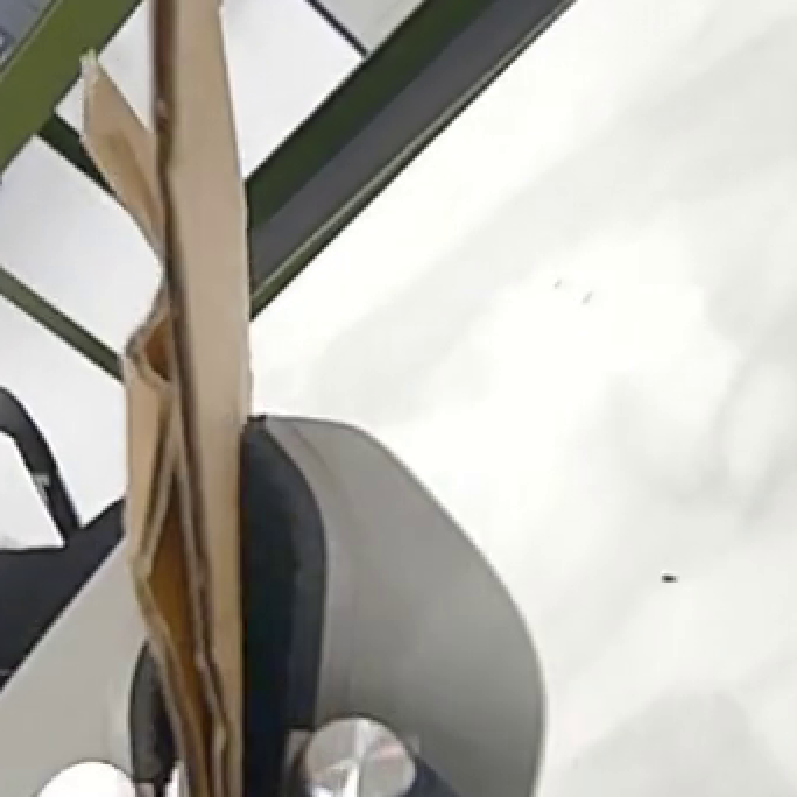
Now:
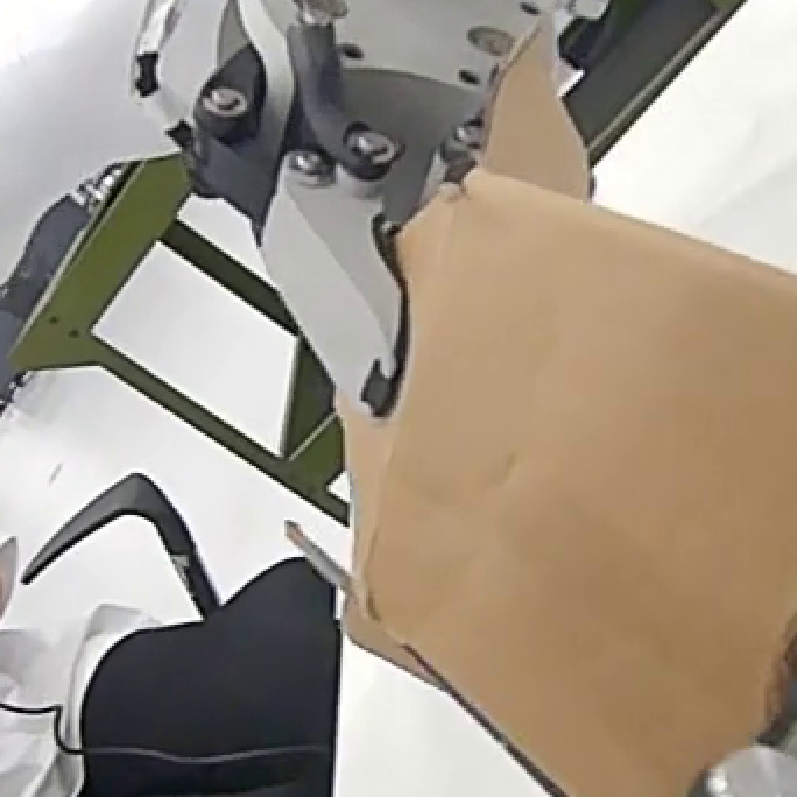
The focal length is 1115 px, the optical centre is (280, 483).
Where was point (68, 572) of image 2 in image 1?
out of view
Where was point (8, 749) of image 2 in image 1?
out of view
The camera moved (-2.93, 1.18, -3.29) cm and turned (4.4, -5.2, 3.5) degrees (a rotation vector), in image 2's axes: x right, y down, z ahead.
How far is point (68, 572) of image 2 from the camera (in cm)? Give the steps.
In image 1: out of view, so can't triangulate
Estimated depth ≈ 107.7 cm
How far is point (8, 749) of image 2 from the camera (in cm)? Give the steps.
In image 1: out of view, so can't triangulate
Estimated depth ≈ 87.9 cm
